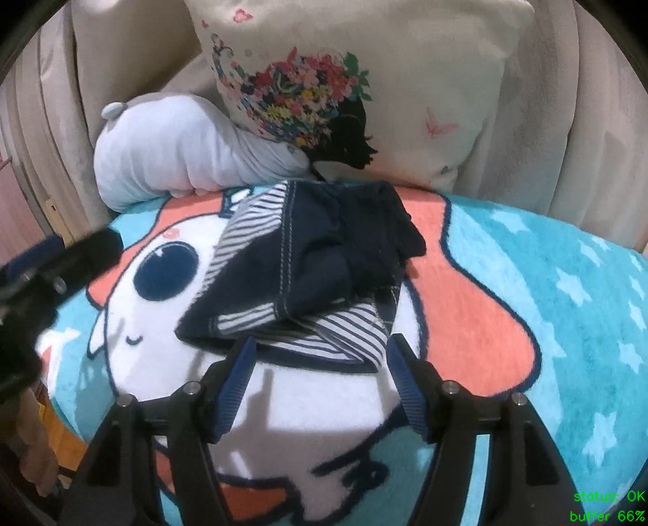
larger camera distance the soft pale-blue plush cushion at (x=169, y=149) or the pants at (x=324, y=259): the soft pale-blue plush cushion
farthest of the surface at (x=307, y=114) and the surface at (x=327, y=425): the surface at (x=307, y=114)
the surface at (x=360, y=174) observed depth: 10.8 in
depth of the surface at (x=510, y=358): 5.2 in
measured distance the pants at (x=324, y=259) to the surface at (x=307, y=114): 6.2 in
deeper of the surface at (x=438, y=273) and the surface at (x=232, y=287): the surface at (x=438, y=273)
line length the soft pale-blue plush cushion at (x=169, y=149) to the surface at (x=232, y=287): 9.5 in
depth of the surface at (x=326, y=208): 6.7 in
